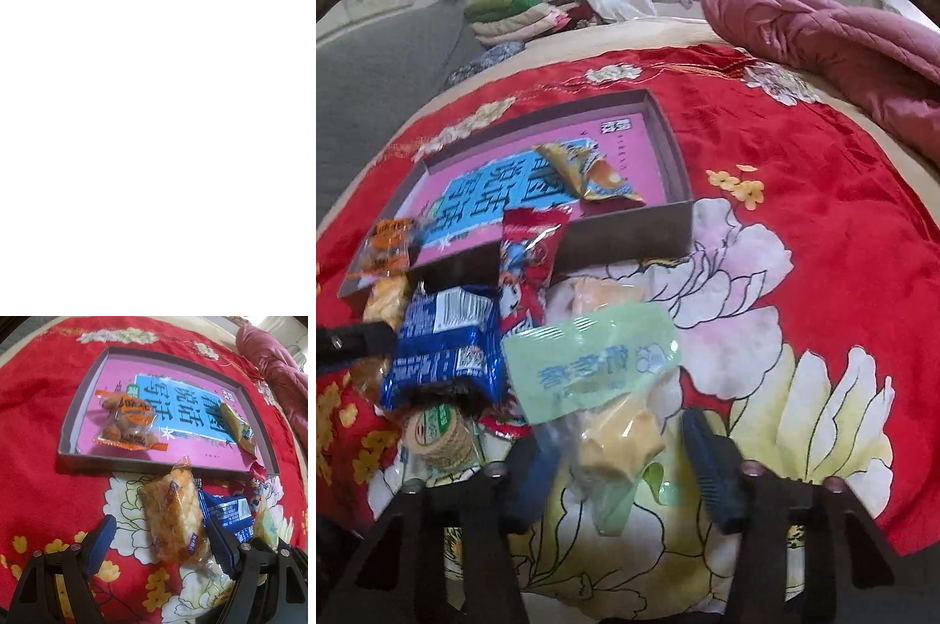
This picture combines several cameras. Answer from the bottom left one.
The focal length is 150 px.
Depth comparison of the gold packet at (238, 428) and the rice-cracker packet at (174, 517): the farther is the gold packet.
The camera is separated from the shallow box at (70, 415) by 12.3 centimeters.
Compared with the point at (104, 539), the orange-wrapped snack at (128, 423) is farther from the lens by 3.5 centimeters.
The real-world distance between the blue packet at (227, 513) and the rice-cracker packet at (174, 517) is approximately 5.3 centimeters.
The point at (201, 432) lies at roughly 19.2 centimeters from the camera.
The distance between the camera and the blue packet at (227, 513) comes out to 11.8 centimeters.
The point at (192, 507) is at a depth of 11.1 centimeters.
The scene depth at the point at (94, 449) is 14.2 centimeters.
